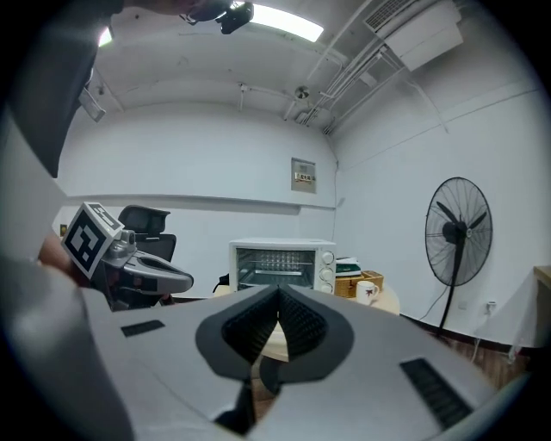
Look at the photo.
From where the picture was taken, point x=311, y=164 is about 204.5 cm away.
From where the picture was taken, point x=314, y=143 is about 210.0 cm away.
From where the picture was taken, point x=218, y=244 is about 165.1 cm away.
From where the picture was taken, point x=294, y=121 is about 200.8 cm away.
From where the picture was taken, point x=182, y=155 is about 143.2 cm away.
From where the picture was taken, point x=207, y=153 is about 154.4 cm away.
